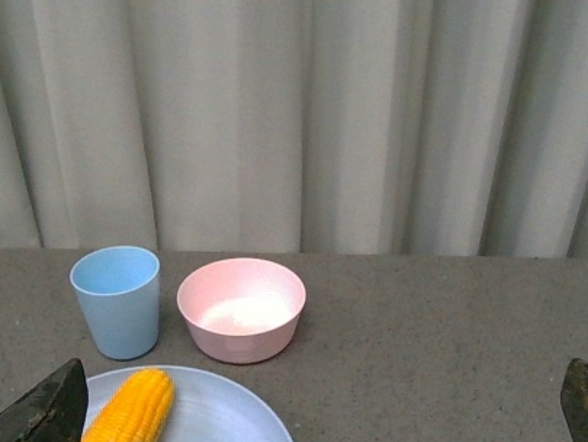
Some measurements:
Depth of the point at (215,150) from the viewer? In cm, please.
I'd say 62.9 cm.
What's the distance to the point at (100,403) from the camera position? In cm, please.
Around 45.0 cm.
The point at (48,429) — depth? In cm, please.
Roughly 8.1 cm.
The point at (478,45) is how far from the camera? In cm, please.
59.5 cm or so.
